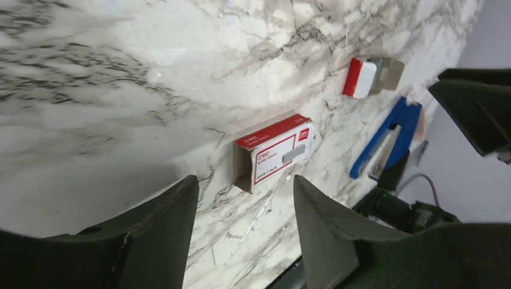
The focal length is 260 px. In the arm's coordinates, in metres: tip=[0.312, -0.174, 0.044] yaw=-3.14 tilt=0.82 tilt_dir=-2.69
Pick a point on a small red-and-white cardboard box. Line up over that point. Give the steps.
Small red-and-white cardboard box: at (273, 147)
Going straight down, the gripper lands at: (213, 159)
Error right in the image ≈ 0.040 m
Error up in the image ≈ -0.002 m
Image right, in the arm's axes = (cos(yaw), sin(yaw)) = (cos(-3.14), sin(-3.14)) = (-1.000, -0.002)
Image up, in the arm's axes = (-sin(yaw), cos(yaw)) = (0.002, -1.000)
Move = error right × image right + error up × image up = 0.040 × (-1.000, -0.002) + (-0.002) × (0.002, -1.000) = (-0.040, 0.002) m
New position = tip + move = (0.312, -0.174) + (-0.040, 0.002) = (0.272, -0.172) m
Distance to move = √((-0.040)² + 0.002²) = 0.040 m
Already lined up (within 0.02 m)? 0.040 ≥ 0.02, so no
